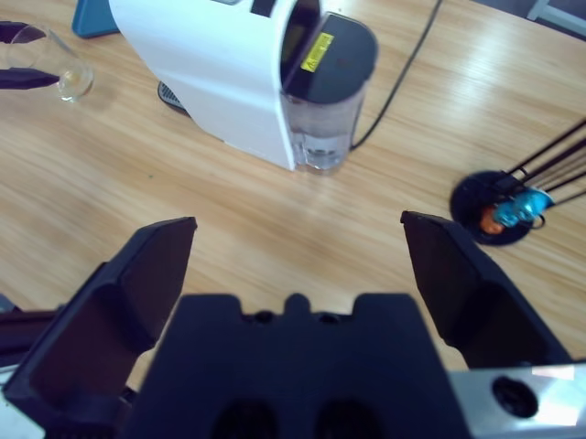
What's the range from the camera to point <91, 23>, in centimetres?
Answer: 51.9 centimetres
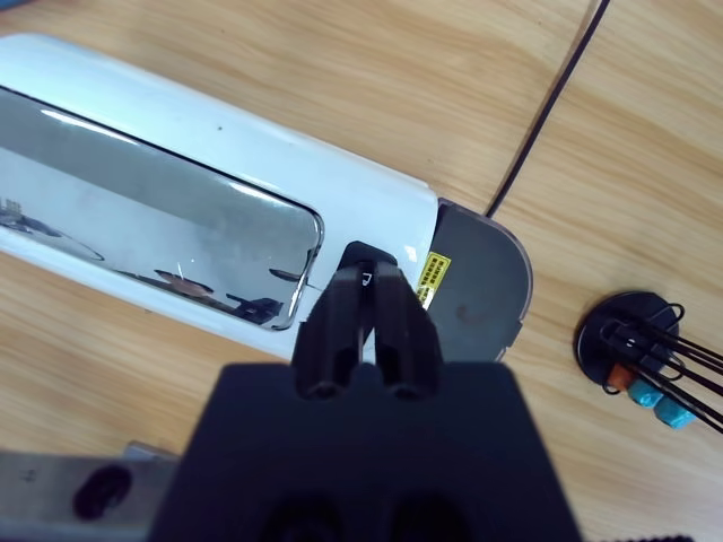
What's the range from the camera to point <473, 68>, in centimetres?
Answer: 30.1 centimetres
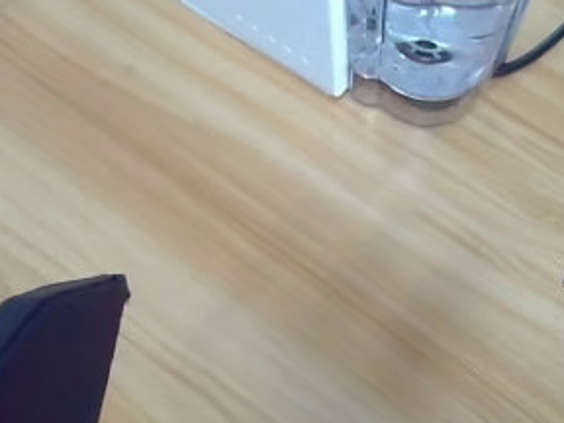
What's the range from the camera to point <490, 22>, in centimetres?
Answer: 27.5 centimetres
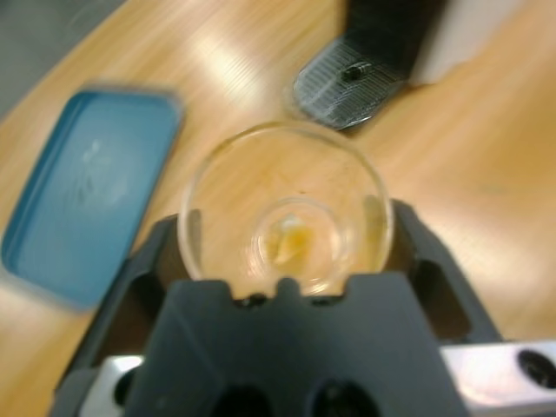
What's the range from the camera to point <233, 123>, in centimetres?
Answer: 27.4 centimetres
